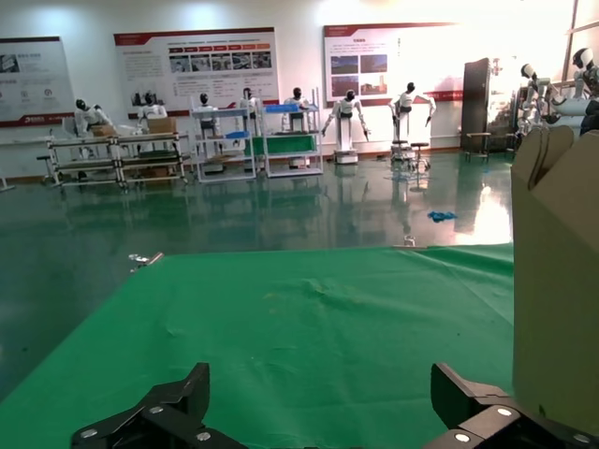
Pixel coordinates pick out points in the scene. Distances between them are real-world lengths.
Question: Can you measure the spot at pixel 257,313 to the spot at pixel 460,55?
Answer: 6271 millimetres

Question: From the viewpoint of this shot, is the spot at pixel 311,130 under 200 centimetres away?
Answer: no

